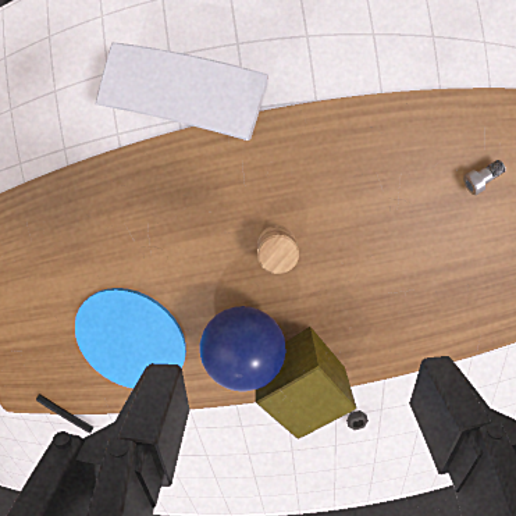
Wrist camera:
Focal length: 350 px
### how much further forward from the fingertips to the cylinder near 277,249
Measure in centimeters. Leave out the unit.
11

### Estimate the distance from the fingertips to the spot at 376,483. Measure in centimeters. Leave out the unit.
33

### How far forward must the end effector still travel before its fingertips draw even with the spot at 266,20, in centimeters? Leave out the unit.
14

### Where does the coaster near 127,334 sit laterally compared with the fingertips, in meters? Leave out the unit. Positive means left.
0.11

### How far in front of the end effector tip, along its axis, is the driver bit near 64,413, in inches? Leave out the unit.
5

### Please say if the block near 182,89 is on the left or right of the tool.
left

